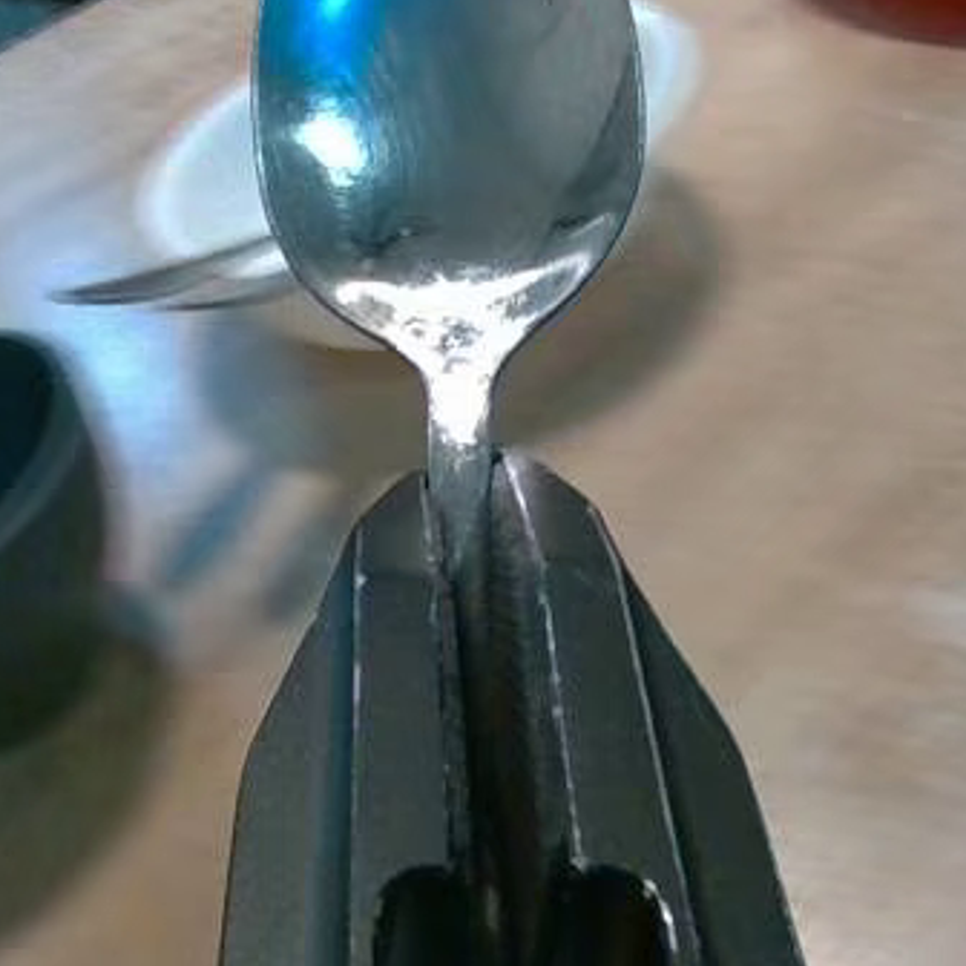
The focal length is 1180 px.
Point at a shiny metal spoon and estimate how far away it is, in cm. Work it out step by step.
Position in the image: (449, 133)
Edges: (259, 175), (638, 155)
Apparent size = √((638 − 259)² + (175 − 155)²) = 380 px
Physical size ≈ 4.2 cm
Distance = focal length × physical size / apparent size = 1180 × 4.2 / 380 = 13.0 cm
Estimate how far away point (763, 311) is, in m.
0.28
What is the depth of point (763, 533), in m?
0.23
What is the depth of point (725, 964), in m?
0.06
